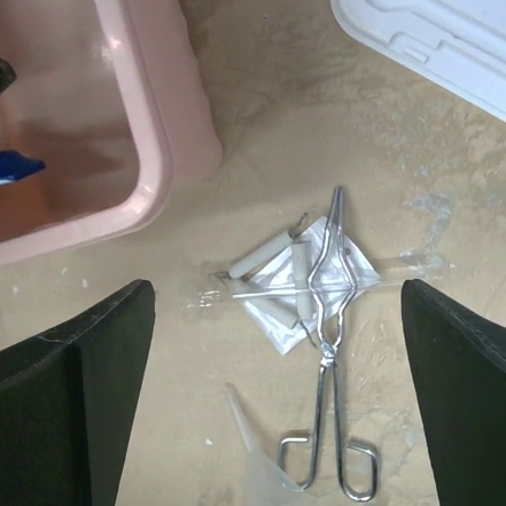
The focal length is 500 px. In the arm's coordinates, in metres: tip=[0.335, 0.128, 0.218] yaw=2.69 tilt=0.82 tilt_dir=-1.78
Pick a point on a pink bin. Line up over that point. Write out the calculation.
Pink bin: at (102, 109)
Spot straight below the gripper: (357, 230)
Error right in the image ≈ -0.192 m
Error up in the image ≈ 0.090 m
Image right, in the arm's axes = (cos(yaw), sin(yaw)) = (cos(2.69), sin(2.69)) = (-0.900, 0.436)
Image up, in the arm's axes = (-sin(yaw), cos(yaw)) = (-0.436, -0.900)
Move = error right × image right + error up × image up = -0.192 × (-0.900, 0.436) + 0.090 × (-0.436, -0.900) = (0.134, -0.165) m
New position = tip + move = (0.335, 0.128) + (0.134, -0.165) = (0.469, -0.037) m
Length of the move = √(0.134² + (-0.165)²) = 0.213 m
Lined up already (within 0.02 m)? 0.213 ≥ 0.02, so no
